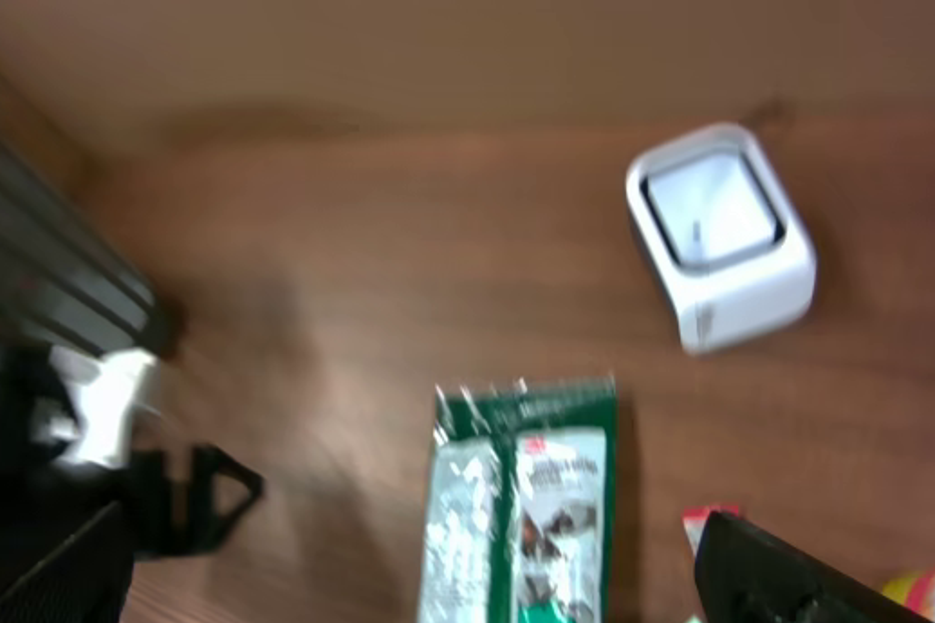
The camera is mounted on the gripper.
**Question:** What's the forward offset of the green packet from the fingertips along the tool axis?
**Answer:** 22.9cm.

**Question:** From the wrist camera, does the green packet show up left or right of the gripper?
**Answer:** Right.

